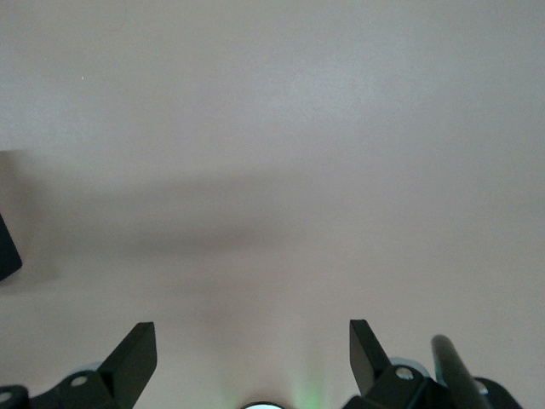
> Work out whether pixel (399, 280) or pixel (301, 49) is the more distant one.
pixel (399, 280)
